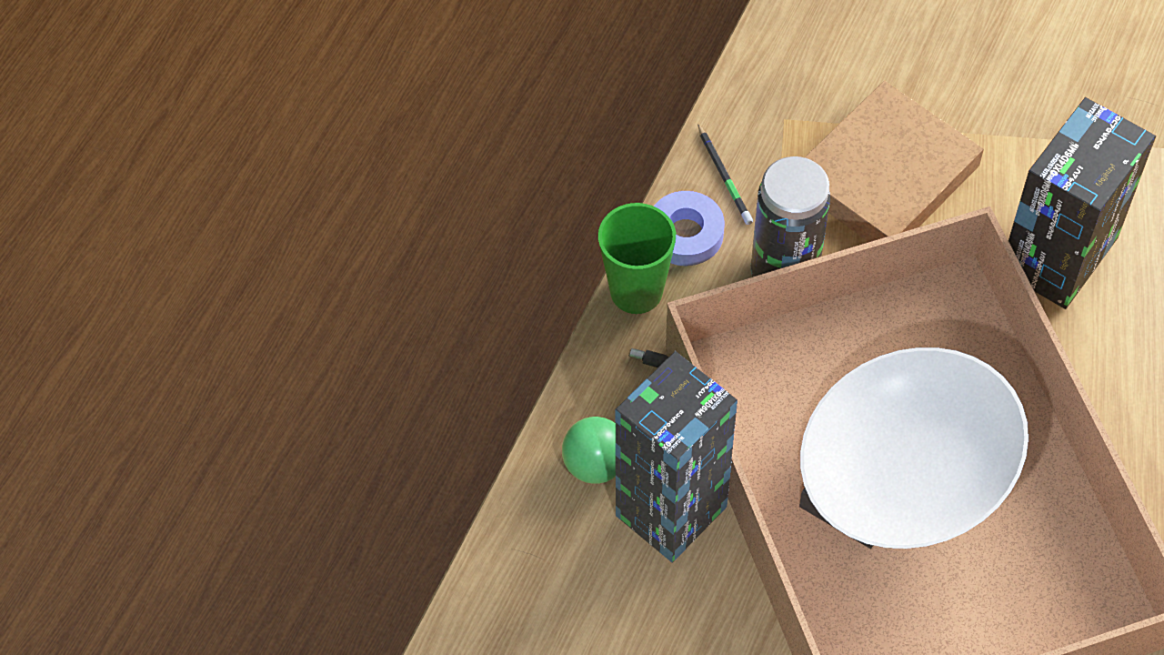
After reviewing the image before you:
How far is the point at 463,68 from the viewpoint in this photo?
2.99 meters

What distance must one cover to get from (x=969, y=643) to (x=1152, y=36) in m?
0.66

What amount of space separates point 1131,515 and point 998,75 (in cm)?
49.1

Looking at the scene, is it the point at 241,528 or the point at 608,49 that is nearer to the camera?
the point at 241,528

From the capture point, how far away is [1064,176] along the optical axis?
1804 mm

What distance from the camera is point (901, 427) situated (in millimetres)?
1822

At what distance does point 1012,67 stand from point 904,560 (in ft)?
1.74

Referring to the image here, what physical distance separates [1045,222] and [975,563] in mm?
297

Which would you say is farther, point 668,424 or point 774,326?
point 774,326

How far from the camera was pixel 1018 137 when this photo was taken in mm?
2021

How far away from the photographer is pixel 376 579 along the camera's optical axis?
2616 millimetres

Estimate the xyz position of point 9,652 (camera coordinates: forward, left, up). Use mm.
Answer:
(2576, 681, -387)

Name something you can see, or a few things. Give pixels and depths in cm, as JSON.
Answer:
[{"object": "jar", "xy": [789, 215], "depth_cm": 181.9}]

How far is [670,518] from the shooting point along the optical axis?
1.74 meters

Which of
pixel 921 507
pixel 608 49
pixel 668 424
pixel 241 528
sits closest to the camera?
pixel 668 424

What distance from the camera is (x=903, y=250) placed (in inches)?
74.79

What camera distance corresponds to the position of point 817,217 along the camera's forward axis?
72.09 inches

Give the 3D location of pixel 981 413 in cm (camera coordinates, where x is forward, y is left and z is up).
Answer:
(179.4, -33.1, -7.1)
